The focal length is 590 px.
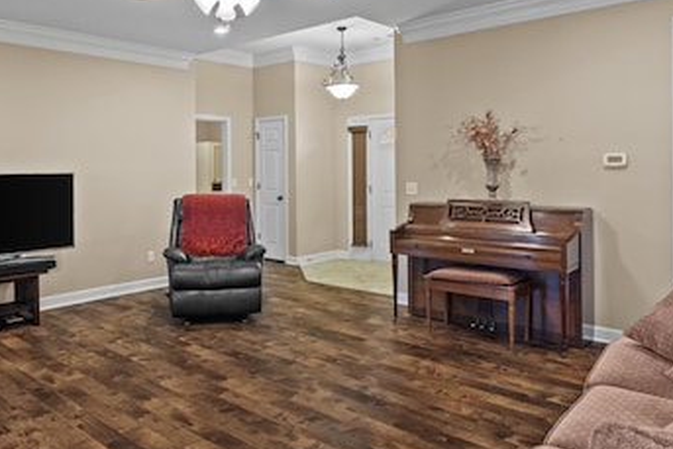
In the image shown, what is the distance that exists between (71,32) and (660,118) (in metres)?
5.06

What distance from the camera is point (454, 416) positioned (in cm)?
330

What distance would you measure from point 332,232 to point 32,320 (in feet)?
14.3

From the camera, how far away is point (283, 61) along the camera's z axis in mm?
7564

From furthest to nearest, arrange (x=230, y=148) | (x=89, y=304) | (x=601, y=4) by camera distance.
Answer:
(x=230, y=148) → (x=89, y=304) → (x=601, y=4)

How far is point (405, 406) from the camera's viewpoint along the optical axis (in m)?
3.42

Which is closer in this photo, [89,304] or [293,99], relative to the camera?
[89,304]

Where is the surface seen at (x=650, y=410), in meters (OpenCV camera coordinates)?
(1.06, 0.62, 2.20)

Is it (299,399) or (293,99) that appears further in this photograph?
(293,99)

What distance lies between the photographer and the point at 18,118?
16.7 ft

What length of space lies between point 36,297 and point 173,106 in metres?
2.59

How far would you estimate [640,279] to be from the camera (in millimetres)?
4589

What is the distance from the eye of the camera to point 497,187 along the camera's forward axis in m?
5.05

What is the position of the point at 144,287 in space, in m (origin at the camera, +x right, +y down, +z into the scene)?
(-2.08, 0.66, 6.21)

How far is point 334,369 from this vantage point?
3968 mm

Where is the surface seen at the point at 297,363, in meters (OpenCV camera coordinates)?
(-0.29, 0.93, 4.06)

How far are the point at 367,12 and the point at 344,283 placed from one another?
301 cm

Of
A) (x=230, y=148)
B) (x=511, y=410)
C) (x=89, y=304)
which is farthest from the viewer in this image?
(x=230, y=148)

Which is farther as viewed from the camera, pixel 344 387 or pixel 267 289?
pixel 267 289

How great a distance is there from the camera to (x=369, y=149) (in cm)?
803

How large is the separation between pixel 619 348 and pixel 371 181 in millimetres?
5394

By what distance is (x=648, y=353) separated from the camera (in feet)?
9.26

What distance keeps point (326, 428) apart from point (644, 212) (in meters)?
2.90
